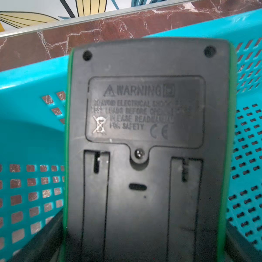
Aligning the fingers with the meter at pixel (x=145, y=135), as seen in the wrist camera, takes a vertical move of 55 millimetres up.
The camera is separated from the meter at pixel (x=145, y=135) by 68 millimetres.
The arm's lateral step to align the jaws with the meter at pixel (x=145, y=135) is 4 millimetres right.
